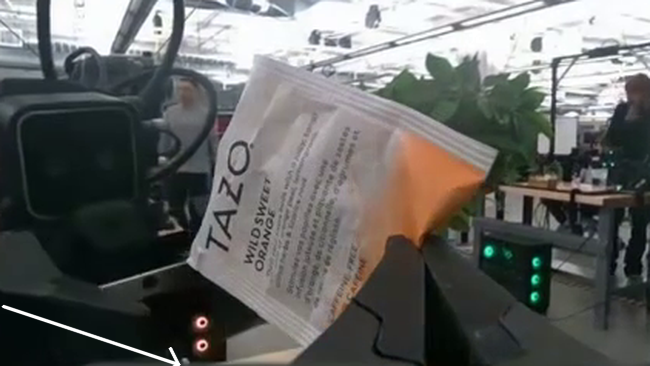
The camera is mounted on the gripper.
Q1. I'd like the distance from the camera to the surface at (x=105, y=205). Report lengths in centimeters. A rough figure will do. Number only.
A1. 22

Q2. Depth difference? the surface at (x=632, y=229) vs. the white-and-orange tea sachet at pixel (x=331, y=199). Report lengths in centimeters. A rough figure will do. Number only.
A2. 317

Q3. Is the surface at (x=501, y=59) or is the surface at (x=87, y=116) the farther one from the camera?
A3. surface at (x=501, y=59)

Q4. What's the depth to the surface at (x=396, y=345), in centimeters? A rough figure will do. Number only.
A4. 6

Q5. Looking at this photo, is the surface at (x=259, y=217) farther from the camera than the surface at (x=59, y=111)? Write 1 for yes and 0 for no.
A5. 0

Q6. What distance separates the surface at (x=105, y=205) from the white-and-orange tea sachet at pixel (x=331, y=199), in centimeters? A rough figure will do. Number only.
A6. 14

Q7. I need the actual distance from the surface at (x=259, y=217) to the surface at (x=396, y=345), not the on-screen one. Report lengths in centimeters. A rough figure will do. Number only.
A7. 7

